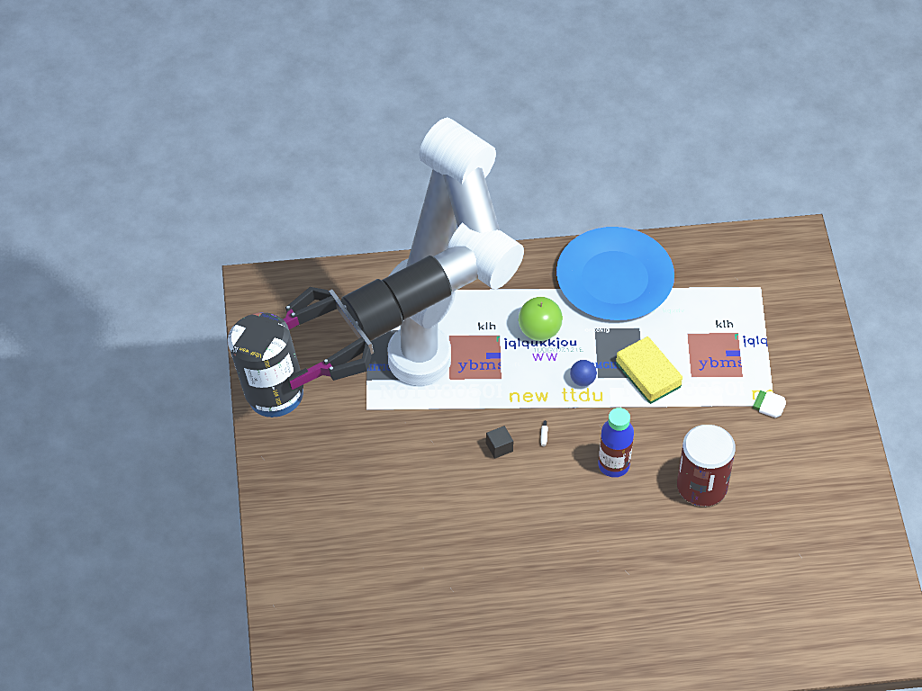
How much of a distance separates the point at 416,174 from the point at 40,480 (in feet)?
3.132

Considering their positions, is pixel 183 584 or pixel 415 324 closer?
pixel 415 324

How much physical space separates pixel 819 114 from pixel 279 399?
6.041 feet

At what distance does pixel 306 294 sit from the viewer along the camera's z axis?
3.205 m

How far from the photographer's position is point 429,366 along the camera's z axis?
3.483m

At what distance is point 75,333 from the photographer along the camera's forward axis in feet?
14.142

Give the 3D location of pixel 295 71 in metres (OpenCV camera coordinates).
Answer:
(-0.329, -0.546, 4.689)

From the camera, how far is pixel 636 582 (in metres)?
3.314

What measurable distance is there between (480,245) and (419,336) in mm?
283

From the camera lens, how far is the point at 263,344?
3086 mm

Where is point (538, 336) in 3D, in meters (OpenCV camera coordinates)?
(0.116, -0.013, 3.523)

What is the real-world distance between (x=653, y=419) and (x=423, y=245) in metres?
0.451

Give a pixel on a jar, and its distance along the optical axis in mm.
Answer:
[266, 363], 3083 mm

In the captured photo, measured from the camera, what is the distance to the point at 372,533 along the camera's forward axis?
3.358 meters

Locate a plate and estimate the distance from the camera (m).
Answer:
(615, 273), 3.626 m

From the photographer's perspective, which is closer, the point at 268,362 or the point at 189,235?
the point at 268,362

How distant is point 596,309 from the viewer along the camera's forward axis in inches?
140.76

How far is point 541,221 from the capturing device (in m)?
4.472

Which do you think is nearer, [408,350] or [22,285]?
[408,350]
